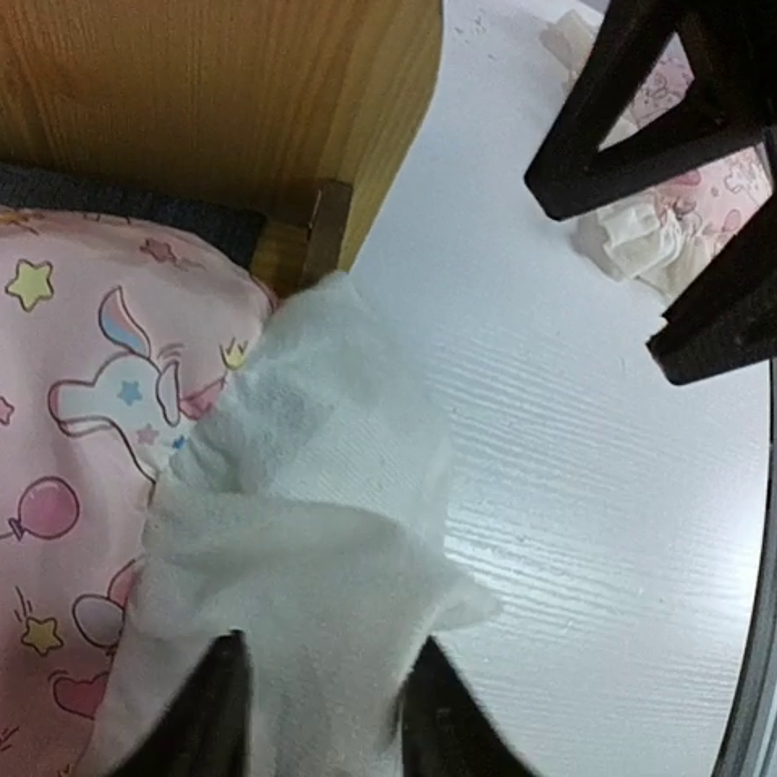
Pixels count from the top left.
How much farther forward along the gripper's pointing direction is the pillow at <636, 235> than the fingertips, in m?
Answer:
0.23
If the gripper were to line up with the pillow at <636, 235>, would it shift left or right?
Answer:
right
